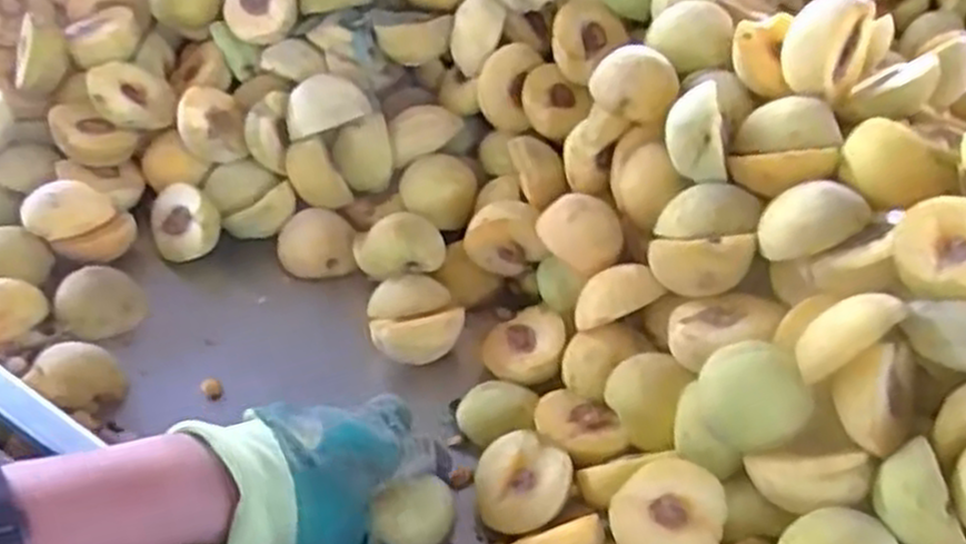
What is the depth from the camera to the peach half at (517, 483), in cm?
52.6
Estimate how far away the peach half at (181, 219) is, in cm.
64.5
